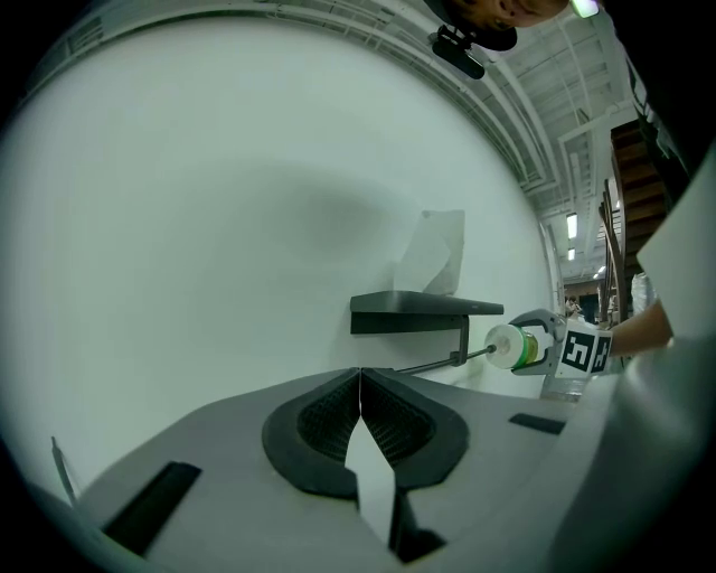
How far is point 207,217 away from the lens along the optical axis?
0.515 ft

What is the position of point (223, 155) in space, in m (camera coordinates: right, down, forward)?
(-0.195, -0.188, 0.166)

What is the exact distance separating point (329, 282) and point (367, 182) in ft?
0.629

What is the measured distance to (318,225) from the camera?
221 millimetres

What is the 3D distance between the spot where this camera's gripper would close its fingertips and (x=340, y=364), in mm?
118

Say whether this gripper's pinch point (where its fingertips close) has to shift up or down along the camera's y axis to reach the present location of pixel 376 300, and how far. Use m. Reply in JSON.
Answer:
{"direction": "up", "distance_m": 0.039}

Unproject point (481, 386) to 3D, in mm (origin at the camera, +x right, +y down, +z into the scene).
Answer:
(345, 284, 373)

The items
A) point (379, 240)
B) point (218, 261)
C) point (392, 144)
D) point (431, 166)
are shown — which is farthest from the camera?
point (431, 166)

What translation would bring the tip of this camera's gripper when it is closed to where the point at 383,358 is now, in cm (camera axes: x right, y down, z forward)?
(2.8, 5.6, 13.2)

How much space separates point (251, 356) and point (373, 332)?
0.160 m

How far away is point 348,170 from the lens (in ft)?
0.839

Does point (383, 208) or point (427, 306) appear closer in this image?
point (427, 306)

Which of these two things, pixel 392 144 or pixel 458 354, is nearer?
pixel 458 354

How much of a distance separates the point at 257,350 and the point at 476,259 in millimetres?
523

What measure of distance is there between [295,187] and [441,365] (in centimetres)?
31.2

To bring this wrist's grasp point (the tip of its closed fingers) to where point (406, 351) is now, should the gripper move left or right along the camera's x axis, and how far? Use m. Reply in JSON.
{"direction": "right", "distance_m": 0.070}

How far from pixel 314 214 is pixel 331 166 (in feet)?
0.332

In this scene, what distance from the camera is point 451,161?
1.486 feet

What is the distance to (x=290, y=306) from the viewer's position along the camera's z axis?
0.193 meters

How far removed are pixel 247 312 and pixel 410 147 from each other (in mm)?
500

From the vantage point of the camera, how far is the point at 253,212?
0.184 meters

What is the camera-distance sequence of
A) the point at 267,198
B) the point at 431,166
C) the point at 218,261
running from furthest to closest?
the point at 431,166
the point at 267,198
the point at 218,261

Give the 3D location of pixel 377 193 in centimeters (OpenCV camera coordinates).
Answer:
(3.3, -16.5, 27.7)

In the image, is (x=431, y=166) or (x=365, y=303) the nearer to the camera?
(x=365, y=303)

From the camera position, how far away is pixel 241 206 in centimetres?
17.7

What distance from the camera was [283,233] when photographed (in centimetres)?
19.9

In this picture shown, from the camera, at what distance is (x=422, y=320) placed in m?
0.281
